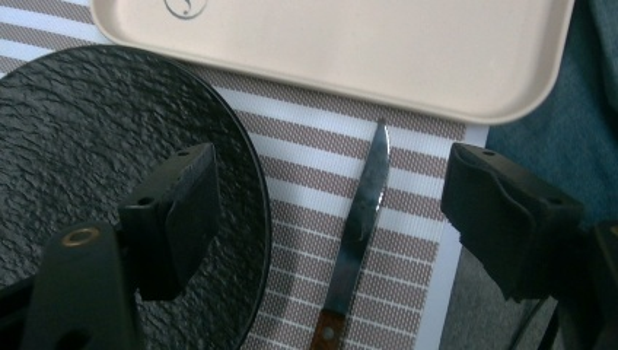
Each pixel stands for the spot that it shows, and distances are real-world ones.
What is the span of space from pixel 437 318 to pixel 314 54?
0.16 meters

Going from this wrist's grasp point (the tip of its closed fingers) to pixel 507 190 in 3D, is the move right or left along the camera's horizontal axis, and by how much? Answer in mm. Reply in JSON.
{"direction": "right", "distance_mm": 40}

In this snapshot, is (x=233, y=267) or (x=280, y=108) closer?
(x=233, y=267)

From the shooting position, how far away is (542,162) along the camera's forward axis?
10.23 inches

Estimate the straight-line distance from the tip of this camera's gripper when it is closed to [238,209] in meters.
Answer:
0.07

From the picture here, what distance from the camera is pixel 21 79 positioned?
185 mm

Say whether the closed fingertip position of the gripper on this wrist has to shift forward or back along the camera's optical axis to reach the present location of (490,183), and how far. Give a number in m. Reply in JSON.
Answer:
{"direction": "back", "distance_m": 0.027}

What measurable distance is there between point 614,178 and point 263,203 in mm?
280

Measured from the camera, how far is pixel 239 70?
17.8 centimetres

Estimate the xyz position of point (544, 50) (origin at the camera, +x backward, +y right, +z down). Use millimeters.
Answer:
(-165, 124, -66)

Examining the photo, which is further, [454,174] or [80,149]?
[80,149]

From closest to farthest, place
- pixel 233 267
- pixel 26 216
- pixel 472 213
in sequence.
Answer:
pixel 472 213
pixel 233 267
pixel 26 216

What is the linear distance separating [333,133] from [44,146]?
0.17 metres

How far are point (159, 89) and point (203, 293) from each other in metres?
0.12

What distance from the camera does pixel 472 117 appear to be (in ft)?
0.54

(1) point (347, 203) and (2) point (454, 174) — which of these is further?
(1) point (347, 203)

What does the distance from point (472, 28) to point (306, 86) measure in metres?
0.10

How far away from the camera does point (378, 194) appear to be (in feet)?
0.56

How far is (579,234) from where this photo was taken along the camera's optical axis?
0.230 feet

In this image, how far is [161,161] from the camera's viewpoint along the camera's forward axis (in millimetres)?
180

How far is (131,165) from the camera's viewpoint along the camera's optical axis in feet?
0.60

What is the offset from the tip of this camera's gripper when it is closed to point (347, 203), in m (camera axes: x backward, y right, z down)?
(-0.065, 0.011, 0.014)

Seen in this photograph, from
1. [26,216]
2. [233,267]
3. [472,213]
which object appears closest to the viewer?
[472,213]

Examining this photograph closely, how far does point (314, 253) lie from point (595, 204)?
0.25 metres

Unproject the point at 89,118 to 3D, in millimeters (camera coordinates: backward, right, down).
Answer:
(-185, -129, -33)

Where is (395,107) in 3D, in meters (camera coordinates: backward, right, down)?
(-0.173, 0.047, -0.037)

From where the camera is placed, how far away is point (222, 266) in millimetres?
165
